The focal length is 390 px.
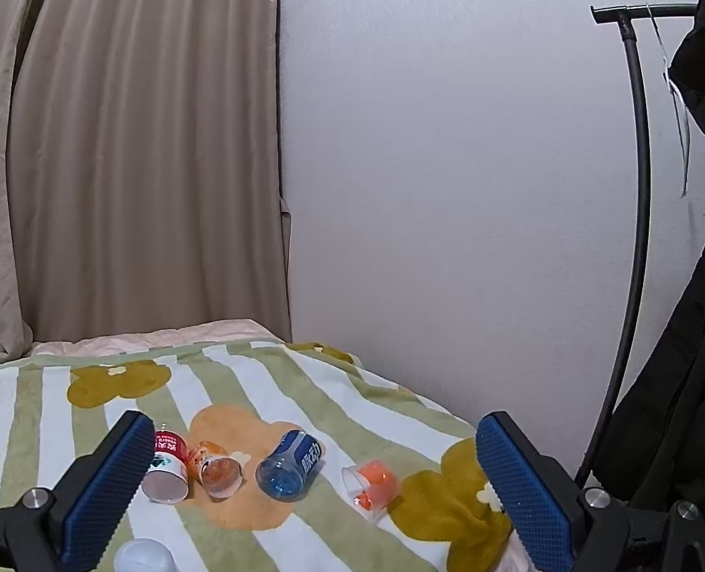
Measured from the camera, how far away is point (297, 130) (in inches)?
47.07

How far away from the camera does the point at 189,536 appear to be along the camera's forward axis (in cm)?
34.4

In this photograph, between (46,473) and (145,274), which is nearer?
(46,473)

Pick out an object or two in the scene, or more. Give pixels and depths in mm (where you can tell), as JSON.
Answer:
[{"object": "red-and-white cup", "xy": [167, 464], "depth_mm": 408}, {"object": "white cup", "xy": [150, 567], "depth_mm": 237}, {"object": "blanket", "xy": [288, 555], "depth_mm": 336}, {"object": "blue cup", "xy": [292, 464], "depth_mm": 443}, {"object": "orange cup", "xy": [219, 469], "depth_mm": 426}, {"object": "rack", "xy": [643, 192]}]

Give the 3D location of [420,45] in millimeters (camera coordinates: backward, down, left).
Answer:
(-765, -550, -168)

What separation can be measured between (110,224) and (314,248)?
641 mm

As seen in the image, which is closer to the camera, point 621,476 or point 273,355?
point 621,476

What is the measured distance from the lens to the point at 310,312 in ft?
4.111

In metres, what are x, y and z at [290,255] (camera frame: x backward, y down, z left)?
(-1.317, -0.104, 0.210)

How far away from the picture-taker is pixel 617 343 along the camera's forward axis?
0.527 meters

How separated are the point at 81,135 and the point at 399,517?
4.088ft

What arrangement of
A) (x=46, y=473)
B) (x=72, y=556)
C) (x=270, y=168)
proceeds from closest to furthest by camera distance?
(x=72, y=556) → (x=46, y=473) → (x=270, y=168)

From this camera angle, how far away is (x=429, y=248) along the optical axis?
0.841 metres

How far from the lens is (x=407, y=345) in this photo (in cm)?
92.4

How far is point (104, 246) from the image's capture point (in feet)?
3.309

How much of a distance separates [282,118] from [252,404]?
101.0 cm

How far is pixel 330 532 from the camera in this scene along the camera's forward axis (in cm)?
37.4

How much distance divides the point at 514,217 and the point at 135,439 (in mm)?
703
